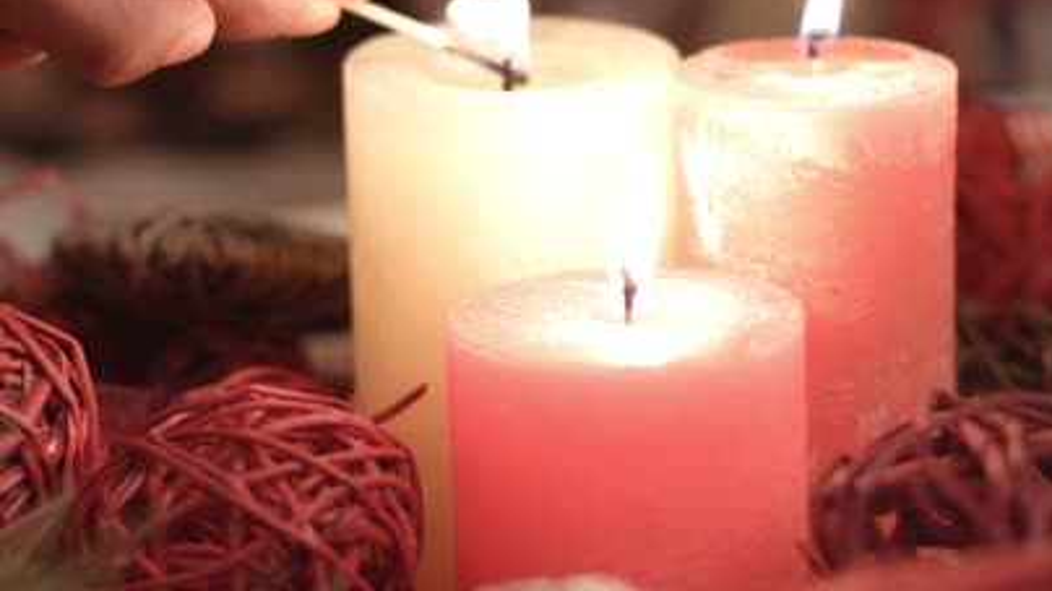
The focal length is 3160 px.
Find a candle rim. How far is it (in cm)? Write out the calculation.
Location: (706, 342)
Edge pixels: (446, 326), (803, 311)
Size in the image = sqrt((803 - 446)**2 + (326 - 311)**2) = 357 px
Actual size ~ 7.4 cm
Depth = focal length * actual size / size in the image = 3160 * 7.4 / 357 = 65.5 cm
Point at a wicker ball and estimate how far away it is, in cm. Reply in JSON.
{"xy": [998, 480], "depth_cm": 57.1}
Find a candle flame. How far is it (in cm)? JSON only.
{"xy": [824, 3], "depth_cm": 72.6}
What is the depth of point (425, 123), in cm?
70.2
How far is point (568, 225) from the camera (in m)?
0.703
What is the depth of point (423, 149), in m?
0.703
